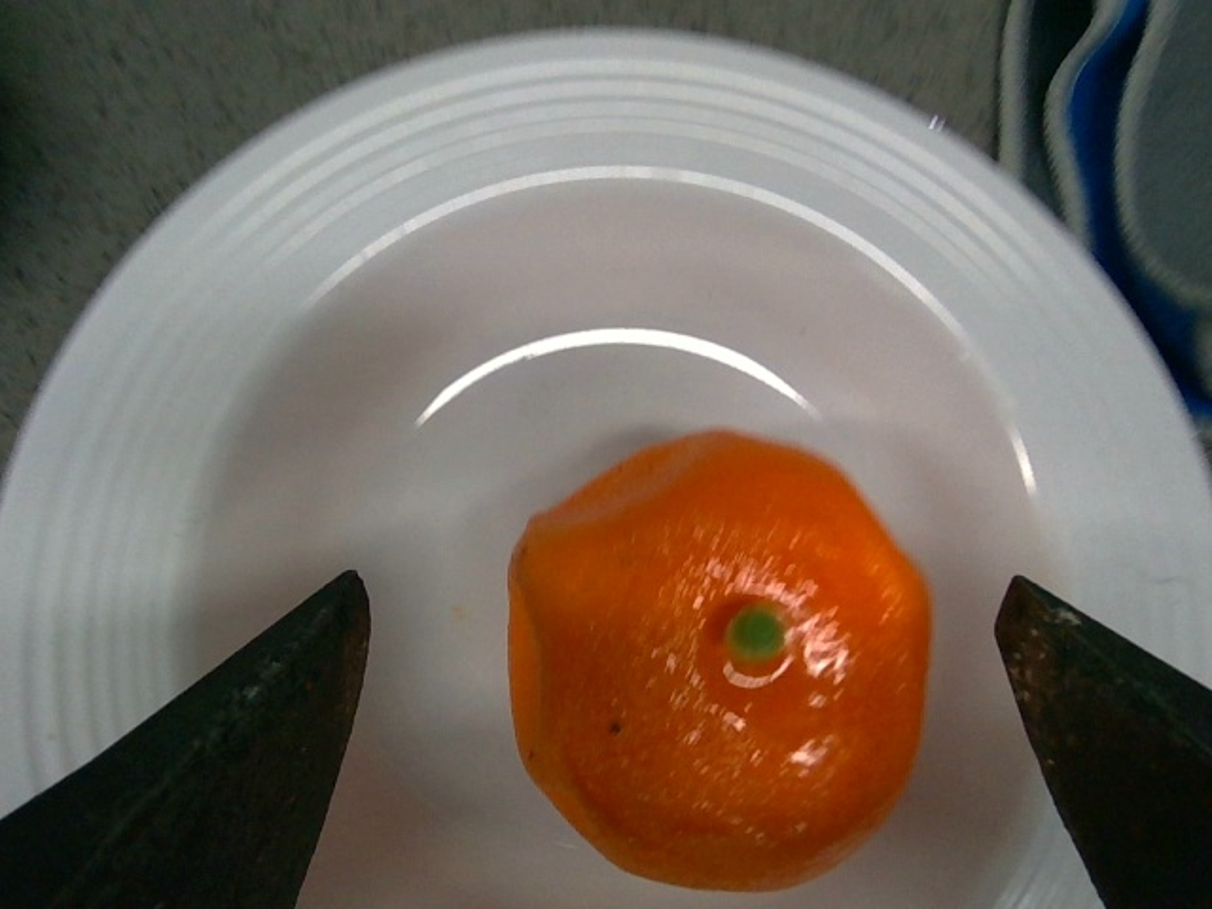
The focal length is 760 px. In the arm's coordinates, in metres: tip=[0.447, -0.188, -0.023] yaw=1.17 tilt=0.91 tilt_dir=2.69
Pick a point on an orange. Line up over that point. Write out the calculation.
Orange: pixel (720, 663)
Where the gripper would land: (680, 603)
Offset right in the picture: about 0.006 m
Offset up in the picture: about -0.008 m
Picture right, in the arm's axes = (cos(yaw), sin(yaw)) = (cos(1.17), sin(1.17)) = (0.390, 0.921)
Picture up, in the arm's axes = (-sin(yaw), cos(yaw)) = (-0.921, 0.390)
Move = offset right * picture right + offset up * picture up = 0.006 * (0.390, 0.921) + (-0.008) * (-0.921, 0.390) = (0.010, 0.002) m
Goal = tip + move = (0.447, -0.188) + (0.010, 0.002) = (0.457, -0.186) m
Length of the move = sqrt(0.010^2 + 0.002^2) = 0.010 m
Lined up before the move (within 0.02 m)? 0.010 < 0.02, so yes
